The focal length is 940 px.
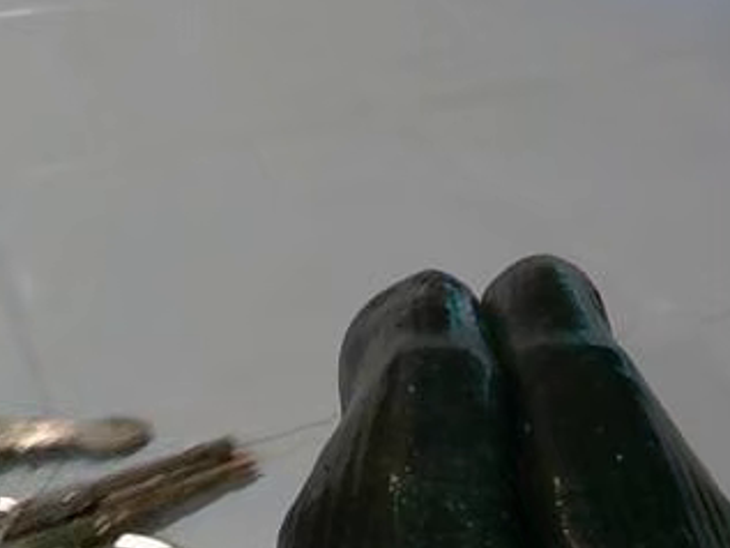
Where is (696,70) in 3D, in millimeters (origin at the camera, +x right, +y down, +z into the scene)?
(111, -68, 310)

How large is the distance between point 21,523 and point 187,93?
173 millimetres

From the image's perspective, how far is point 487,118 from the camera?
0.282m

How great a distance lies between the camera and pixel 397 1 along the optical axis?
0.366 meters

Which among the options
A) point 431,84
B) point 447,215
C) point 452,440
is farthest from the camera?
point 431,84

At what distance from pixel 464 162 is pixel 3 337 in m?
0.128

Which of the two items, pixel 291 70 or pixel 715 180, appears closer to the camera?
pixel 715 180

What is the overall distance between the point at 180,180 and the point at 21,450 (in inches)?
3.96

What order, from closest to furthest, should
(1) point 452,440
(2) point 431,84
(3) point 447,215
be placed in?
(1) point 452,440 → (3) point 447,215 → (2) point 431,84

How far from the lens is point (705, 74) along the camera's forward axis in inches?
12.14

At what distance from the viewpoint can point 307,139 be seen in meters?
0.272

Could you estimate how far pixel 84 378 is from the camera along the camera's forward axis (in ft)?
0.623

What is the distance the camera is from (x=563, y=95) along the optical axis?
0.969 ft

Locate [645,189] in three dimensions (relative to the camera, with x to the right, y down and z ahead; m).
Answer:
(0.075, -0.023, 0.247)

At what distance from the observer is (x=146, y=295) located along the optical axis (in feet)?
0.694

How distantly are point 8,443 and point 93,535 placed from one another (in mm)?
29

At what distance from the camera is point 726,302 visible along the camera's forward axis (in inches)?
8.16

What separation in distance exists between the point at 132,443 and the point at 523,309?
105mm

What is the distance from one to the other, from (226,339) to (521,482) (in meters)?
0.139

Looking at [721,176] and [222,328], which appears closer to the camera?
[222,328]

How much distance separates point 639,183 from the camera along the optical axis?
25.1 cm

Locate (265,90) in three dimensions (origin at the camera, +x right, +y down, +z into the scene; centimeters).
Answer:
(-3.1, -5.8, 29.9)

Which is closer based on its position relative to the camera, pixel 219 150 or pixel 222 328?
pixel 222 328
